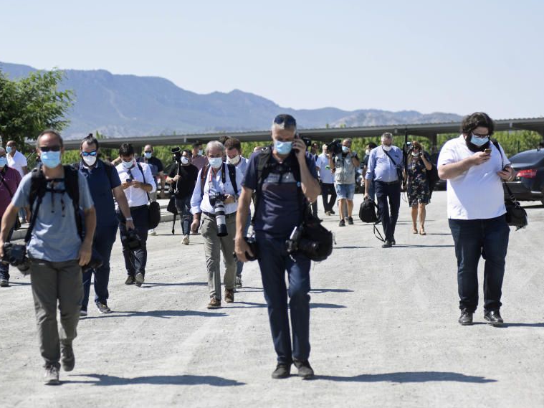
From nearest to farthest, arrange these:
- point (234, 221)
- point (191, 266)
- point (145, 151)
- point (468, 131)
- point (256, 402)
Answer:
point (256, 402), point (468, 131), point (234, 221), point (191, 266), point (145, 151)

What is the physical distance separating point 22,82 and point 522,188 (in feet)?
137

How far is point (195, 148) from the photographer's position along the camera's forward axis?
19.9 m

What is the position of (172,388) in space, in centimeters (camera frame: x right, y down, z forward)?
(-71, 131, 680)

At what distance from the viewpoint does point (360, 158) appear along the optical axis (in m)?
73.4

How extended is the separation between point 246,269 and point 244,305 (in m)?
3.55

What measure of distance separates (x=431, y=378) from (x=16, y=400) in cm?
293

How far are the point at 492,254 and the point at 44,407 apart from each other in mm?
4490

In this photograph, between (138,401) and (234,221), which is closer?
(138,401)

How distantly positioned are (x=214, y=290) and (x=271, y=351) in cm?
274

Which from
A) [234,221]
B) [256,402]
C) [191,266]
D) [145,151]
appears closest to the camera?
[256,402]

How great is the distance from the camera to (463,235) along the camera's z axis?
898 centimetres

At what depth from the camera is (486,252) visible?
9059mm

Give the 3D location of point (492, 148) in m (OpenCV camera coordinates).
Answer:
(2.09, -0.53, 9.05)

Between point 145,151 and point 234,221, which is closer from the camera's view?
point 234,221

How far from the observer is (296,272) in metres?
7.16

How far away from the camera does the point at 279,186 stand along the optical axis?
7.23 m

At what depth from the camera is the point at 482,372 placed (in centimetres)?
709

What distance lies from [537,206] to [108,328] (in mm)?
19137

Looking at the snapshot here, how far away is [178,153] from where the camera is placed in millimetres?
18718

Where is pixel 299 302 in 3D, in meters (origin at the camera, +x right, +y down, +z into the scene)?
(0.20, 0.73, 7.13)

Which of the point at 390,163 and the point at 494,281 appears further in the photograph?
the point at 390,163

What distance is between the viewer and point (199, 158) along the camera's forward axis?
1993 centimetres
